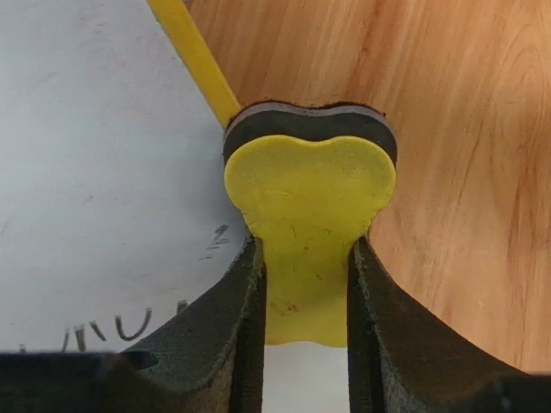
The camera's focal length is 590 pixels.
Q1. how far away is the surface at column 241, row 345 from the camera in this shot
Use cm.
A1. around 9.3 cm

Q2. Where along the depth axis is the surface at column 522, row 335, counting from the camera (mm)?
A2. around 264 mm

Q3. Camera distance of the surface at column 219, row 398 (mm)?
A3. around 74 mm

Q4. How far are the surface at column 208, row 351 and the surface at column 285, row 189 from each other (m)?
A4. around 0.053 m

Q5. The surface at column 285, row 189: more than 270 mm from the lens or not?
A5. no

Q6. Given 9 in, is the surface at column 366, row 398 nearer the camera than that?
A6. yes

